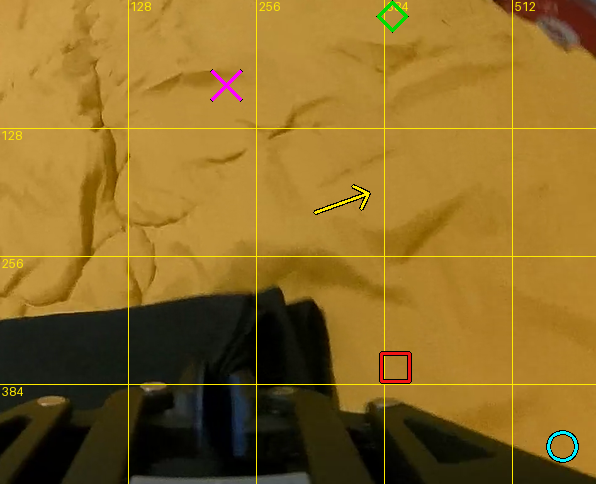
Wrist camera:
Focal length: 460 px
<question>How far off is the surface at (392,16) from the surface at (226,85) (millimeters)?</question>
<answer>about 122 mm</answer>
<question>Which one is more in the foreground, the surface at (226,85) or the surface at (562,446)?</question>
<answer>the surface at (562,446)</answer>
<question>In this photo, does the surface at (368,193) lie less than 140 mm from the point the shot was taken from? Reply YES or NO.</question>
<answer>NO</answer>
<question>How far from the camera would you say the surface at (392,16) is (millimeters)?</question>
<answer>about 289 mm</answer>
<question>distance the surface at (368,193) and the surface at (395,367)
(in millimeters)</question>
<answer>about 77 mm</answer>
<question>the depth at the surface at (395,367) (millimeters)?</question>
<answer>about 154 mm</answer>
